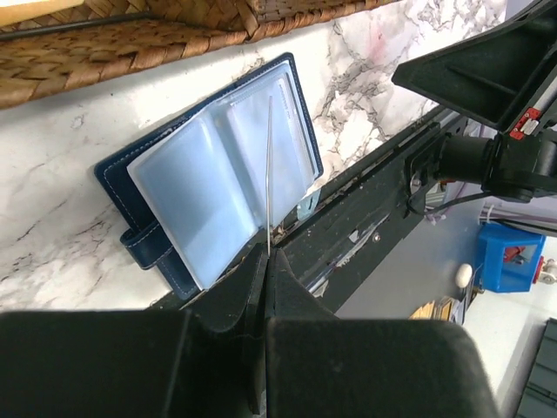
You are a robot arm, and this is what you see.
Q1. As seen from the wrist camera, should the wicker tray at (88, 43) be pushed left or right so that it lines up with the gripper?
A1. right

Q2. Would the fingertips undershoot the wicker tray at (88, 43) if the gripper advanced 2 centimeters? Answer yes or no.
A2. Yes

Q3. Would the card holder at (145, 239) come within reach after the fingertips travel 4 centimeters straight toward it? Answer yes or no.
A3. No

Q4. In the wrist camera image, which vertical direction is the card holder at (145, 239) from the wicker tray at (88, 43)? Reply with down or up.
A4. down

